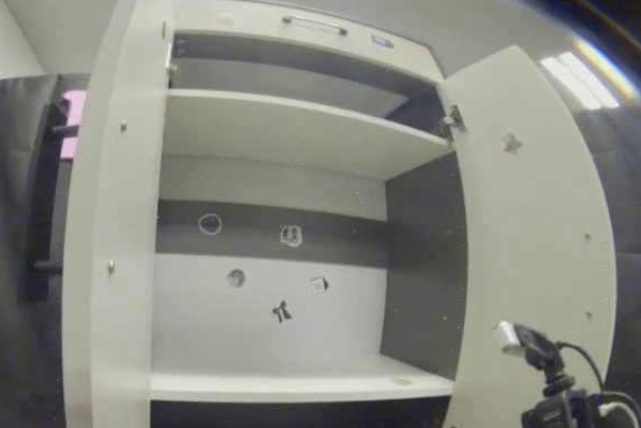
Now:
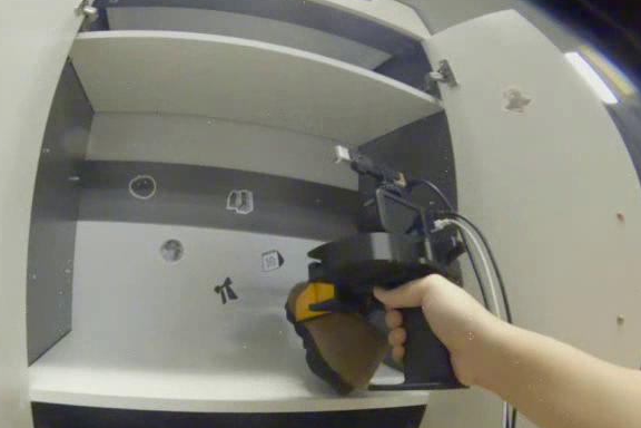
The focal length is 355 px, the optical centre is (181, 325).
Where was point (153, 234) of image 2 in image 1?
[220, 265]
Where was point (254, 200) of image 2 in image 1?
[302, 234]
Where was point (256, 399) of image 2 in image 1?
[323, 390]
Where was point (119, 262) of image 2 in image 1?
[194, 289]
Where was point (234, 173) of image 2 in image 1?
[284, 210]
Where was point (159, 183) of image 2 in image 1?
[223, 220]
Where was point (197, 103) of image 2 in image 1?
[252, 150]
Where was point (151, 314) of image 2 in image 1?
[222, 331]
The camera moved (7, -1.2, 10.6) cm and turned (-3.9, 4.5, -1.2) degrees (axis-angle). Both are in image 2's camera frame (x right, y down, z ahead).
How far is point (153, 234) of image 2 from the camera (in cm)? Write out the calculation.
Match in image 1: (220, 265)
Lens distortion: too large to triangulate
Depth ≈ 51.6 cm
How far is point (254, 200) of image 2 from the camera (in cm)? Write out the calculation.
Match in image 1: (302, 234)
Lens distortion: too large to triangulate
Depth ≈ 51.8 cm
